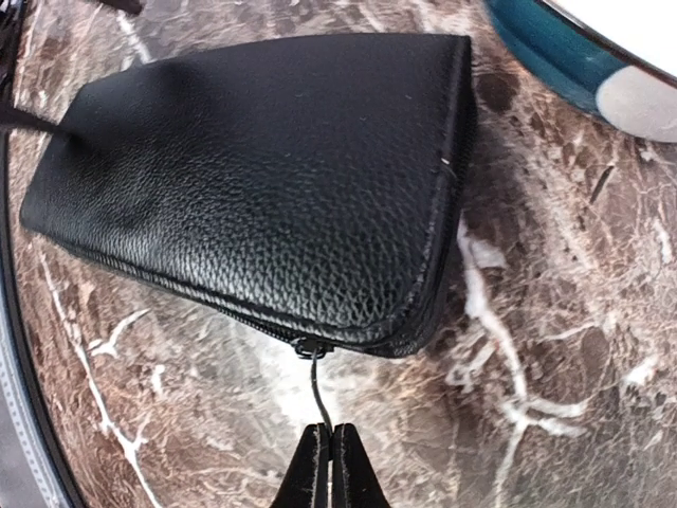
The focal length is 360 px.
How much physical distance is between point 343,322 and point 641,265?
0.344 feet

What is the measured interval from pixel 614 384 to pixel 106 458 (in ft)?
0.958

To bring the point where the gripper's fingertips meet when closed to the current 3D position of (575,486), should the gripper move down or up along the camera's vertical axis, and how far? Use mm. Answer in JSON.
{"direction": "down", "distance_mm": 37}

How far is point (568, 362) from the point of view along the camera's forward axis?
0.334 feet

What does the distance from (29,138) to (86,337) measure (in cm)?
20.7

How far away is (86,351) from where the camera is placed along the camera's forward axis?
196mm

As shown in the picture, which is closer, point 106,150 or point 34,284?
point 106,150

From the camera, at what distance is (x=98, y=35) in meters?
0.206

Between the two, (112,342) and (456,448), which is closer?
(456,448)

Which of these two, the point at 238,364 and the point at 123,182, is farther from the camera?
the point at 238,364

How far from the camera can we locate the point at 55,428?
0.732 feet

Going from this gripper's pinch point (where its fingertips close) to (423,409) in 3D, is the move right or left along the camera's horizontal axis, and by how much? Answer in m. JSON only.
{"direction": "right", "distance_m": 0.034}

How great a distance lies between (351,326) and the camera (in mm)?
85

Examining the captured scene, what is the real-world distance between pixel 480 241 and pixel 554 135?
0.047 metres

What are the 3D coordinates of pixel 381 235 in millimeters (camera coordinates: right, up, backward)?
(13, 5, -88)

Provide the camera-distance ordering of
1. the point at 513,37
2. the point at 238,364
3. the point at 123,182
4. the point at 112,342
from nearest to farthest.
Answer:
the point at 513,37 → the point at 123,182 → the point at 238,364 → the point at 112,342

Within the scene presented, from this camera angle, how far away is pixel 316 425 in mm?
89

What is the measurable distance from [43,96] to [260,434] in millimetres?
333

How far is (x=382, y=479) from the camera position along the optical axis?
12.5 cm

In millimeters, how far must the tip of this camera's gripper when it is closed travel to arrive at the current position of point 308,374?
44

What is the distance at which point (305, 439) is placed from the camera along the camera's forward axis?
82mm

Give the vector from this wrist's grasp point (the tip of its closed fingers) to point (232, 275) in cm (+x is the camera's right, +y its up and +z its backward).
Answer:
(-2.7, 4.6, -0.4)

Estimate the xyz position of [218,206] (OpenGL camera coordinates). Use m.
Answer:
(-0.033, 0.014, -0.106)

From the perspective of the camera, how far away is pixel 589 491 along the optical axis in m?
0.094

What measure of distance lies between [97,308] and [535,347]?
0.745ft

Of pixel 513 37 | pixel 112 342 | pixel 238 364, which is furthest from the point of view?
pixel 112 342

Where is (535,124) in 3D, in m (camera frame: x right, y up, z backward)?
(0.072, 0.045, -0.107)
